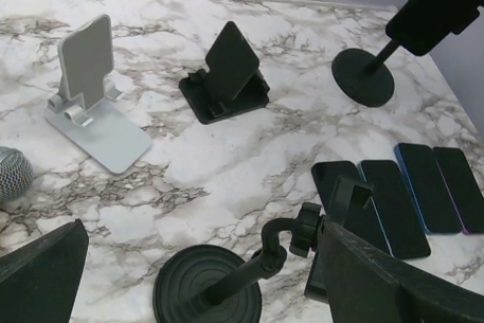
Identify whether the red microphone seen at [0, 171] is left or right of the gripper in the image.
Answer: left
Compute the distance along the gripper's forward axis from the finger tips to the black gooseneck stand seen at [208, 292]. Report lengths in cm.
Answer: 9.3 cm
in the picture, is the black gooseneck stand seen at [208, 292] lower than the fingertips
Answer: yes
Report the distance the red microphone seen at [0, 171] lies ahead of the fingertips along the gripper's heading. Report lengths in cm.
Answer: 15.6 cm
